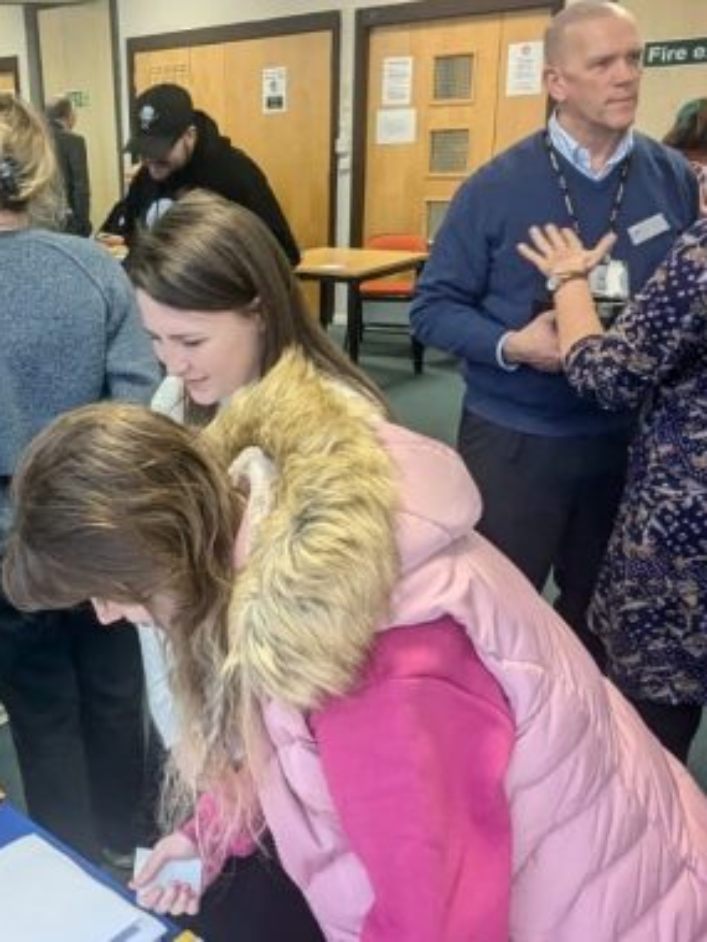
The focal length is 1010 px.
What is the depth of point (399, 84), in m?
6.410
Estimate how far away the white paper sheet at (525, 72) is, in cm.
587.1
